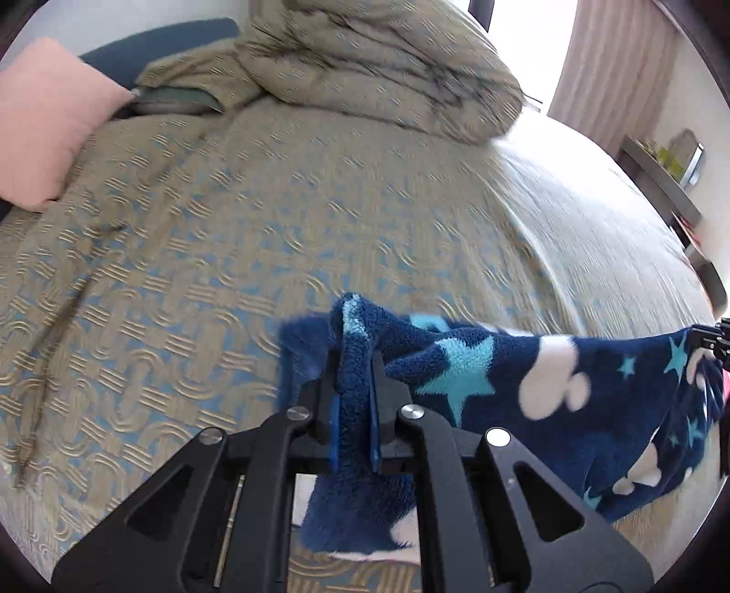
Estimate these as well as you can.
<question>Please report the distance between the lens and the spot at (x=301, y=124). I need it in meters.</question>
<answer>Close to 0.489 meters.</answer>
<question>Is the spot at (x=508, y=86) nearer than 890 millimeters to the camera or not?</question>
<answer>yes</answer>
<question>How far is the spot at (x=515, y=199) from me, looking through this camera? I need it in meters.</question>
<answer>Estimated at 0.410 meters.</answer>
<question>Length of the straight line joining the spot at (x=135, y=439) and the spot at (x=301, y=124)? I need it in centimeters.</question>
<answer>Roughly 57.0 centimeters in a straight line.</answer>
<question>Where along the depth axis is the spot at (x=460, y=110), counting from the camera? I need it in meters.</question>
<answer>I'd estimate 0.439 meters.</answer>
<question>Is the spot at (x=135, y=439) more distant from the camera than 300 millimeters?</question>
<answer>no</answer>
